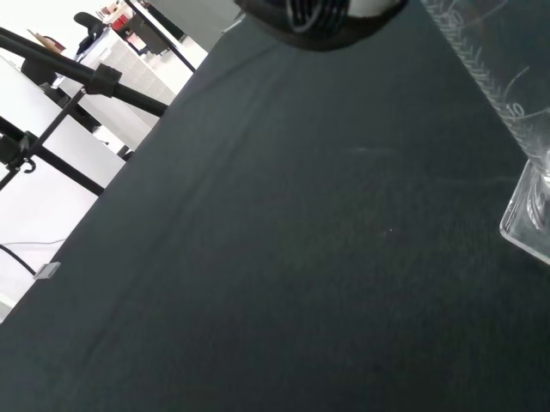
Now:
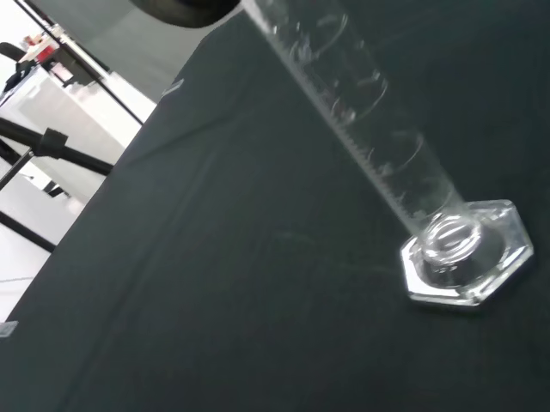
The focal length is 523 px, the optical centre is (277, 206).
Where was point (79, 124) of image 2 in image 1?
[148, 87]
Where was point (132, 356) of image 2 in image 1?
[167, 296]
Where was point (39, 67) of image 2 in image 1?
[110, 29]
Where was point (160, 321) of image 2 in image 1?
[200, 257]
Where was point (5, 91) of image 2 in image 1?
[78, 53]
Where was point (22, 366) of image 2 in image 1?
[58, 307]
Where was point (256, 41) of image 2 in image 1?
out of view
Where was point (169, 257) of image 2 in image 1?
[216, 188]
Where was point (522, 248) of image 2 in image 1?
out of view
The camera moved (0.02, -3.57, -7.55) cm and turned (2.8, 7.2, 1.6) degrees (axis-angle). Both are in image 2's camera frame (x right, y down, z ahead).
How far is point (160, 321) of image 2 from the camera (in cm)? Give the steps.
Same point in image 1: (200, 257)
Lens distortion: small
Corrected for the turn = (200, 257) rotated by (-2.8, -7.2, -1.6) degrees = (132, 288)
Shift in y = 288 - 321 = -33 px
Pixels from centre = 288 - 206 = 82 px
Depth = (focal length * move down - pixels from centre * move ahead) / shift = (523 * (-3.57) - 82 * (-7.55)) / (-33) = (-1867.11 - (-619.1)) / (-33) = -1248.01 / (-33) = 37.8 cm
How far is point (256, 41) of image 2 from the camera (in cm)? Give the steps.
Same point in image 1: out of view, so can't triangulate
Depth by eye ~ 70.5 cm
